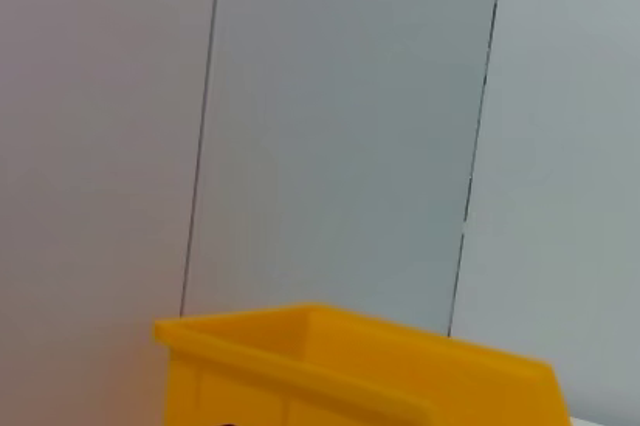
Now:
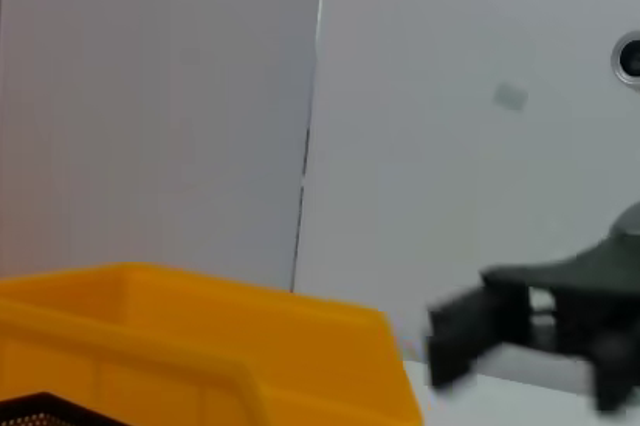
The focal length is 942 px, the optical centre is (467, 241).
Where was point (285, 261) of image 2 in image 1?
[446, 308]
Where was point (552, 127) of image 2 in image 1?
out of view
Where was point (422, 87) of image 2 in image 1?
[587, 141]
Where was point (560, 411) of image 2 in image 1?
out of view
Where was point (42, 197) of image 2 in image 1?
[236, 240]
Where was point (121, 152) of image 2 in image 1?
[306, 200]
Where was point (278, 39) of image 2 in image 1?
[450, 94]
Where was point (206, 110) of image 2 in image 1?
[382, 161]
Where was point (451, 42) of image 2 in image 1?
[618, 97]
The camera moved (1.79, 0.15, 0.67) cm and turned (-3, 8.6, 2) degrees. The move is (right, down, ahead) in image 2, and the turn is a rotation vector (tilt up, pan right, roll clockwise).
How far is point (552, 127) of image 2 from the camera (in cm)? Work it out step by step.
Same point in image 1: out of view, so can't triangulate
Estimated depth ~ 89.7 cm
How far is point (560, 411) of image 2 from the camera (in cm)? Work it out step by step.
Same point in image 1: out of view, so can't triangulate
Estimated depth ~ 82.2 cm
